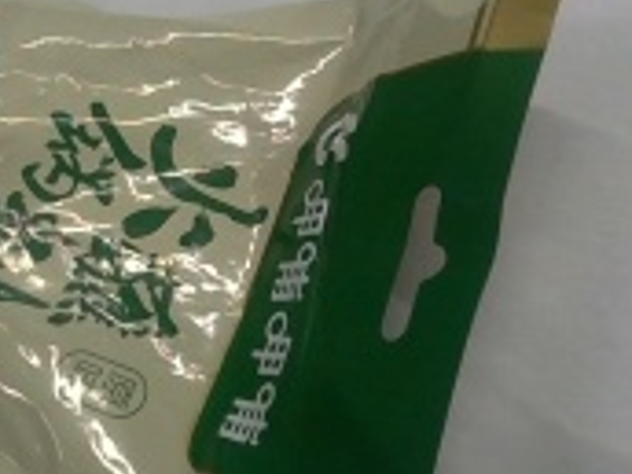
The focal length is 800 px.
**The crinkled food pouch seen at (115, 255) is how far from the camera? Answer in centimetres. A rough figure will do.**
15cm

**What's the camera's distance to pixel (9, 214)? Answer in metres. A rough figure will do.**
0.15m

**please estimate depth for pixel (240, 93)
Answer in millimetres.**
164mm

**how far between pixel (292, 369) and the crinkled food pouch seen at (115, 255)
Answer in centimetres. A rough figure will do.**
4cm

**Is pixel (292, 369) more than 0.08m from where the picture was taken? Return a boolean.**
true

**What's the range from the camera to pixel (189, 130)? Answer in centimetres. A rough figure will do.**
16cm

